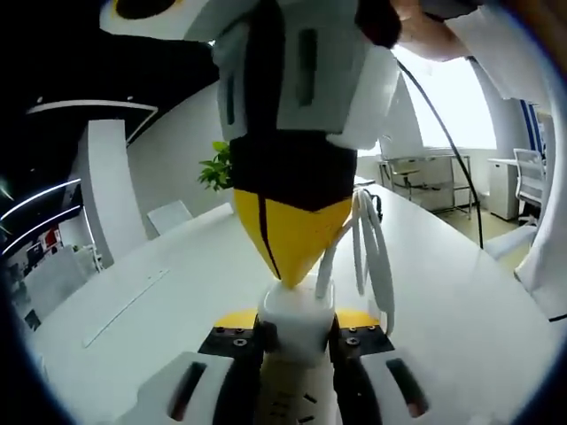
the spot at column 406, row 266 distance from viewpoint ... 0.2 metres.
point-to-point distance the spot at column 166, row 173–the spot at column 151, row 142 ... 0.7 metres.
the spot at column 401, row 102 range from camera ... 1.6 metres.
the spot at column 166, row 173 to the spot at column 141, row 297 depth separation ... 2.1 metres.
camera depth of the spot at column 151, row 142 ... 2.3 metres.
